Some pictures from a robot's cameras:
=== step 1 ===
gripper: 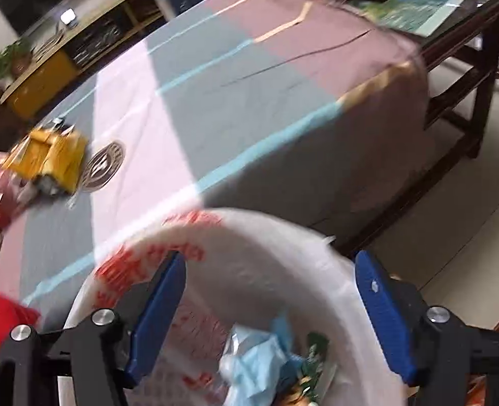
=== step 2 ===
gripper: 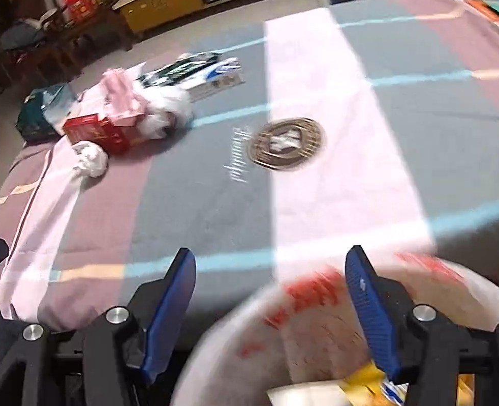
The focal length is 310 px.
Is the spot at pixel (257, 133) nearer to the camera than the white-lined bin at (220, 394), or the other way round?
The white-lined bin at (220, 394) is the nearer one.

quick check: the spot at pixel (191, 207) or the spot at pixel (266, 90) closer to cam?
That would be the spot at pixel (191, 207).

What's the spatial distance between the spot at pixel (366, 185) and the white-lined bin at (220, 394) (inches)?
About 8.7 inches.

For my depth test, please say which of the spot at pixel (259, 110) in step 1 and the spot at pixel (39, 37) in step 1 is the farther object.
That's the spot at pixel (39, 37) in step 1.

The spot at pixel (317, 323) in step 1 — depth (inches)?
It's 12.8 inches away.

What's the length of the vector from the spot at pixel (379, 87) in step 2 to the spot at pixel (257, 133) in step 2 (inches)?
I get 6.5 inches.

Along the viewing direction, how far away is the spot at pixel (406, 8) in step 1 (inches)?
13.4 inches from the camera.

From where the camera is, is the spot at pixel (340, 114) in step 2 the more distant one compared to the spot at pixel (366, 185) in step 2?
yes

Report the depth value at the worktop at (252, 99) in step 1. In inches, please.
That's 13.0 inches.

